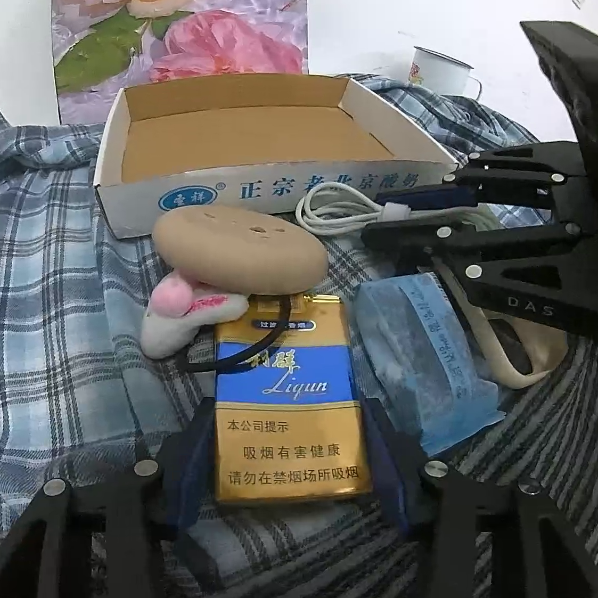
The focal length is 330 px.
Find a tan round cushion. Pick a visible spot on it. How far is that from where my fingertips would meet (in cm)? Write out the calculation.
Where the fingertips would meet: pixel (290, 406), depth ≈ 13.1 cm
Tan round cushion: pixel (238, 251), depth ≈ 11.7 cm
Ahead = object depth - fingertip depth = 11.7 - 13.1 = -1.4 cm
Right of the fingertips ≈ -1.9 cm
Down from the fingertips ≈ -6.0 cm
Total distance = √(ahead² + right² + down²) = √((-1.4)² + (-1.9)² + (-6.0)²) = 6.4 cm
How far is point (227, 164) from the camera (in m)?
0.222
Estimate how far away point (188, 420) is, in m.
0.120
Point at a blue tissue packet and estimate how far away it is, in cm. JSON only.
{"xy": [419, 355], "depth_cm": 12.0}
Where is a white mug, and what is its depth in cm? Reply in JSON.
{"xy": [440, 67], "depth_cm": 35.6}
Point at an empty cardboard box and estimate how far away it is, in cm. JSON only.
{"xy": [248, 137], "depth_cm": 24.9}
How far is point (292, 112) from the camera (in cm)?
28.9
